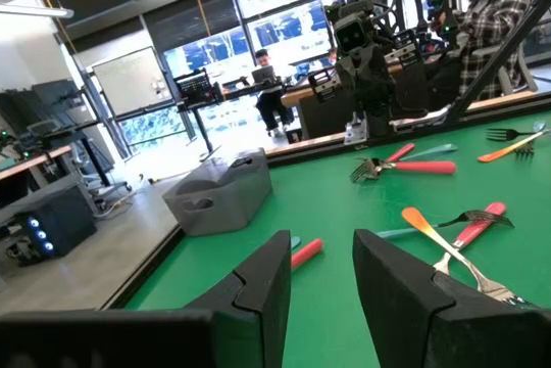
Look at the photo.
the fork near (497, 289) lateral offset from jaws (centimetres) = 16.9 right
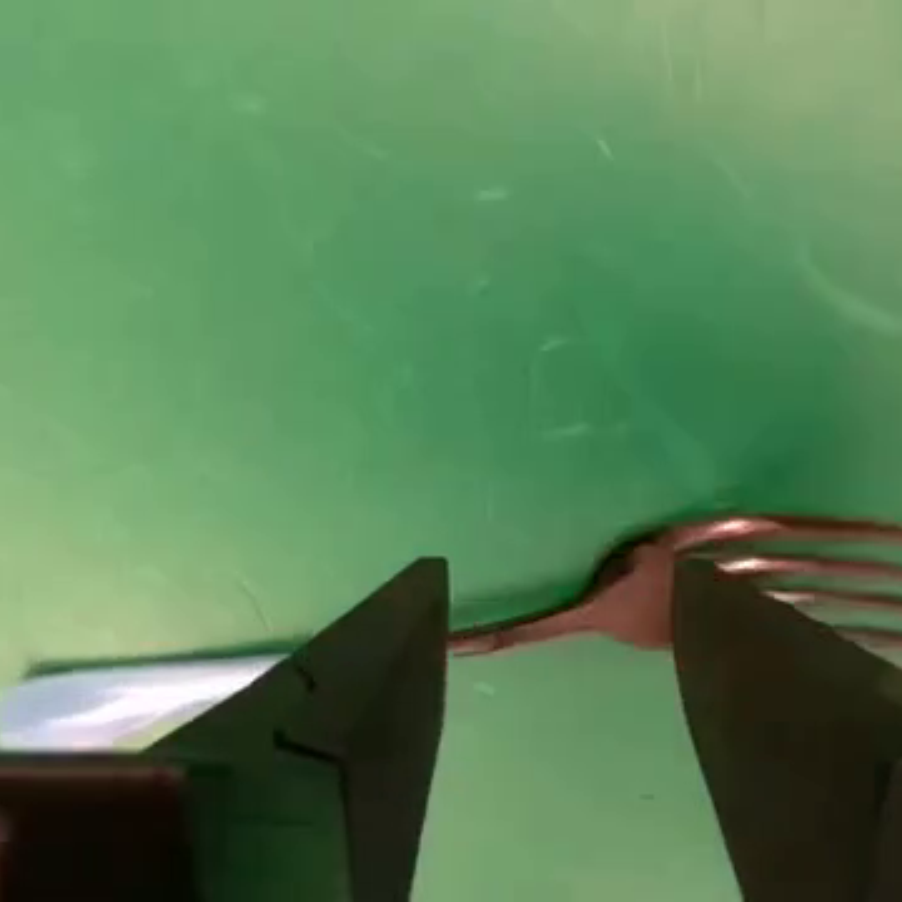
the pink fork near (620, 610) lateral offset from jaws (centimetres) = 1.1 right
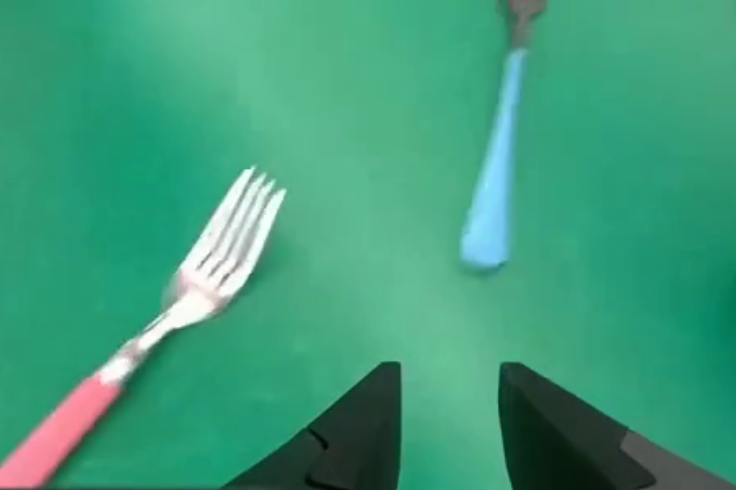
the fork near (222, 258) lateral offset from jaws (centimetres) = 8.9 left
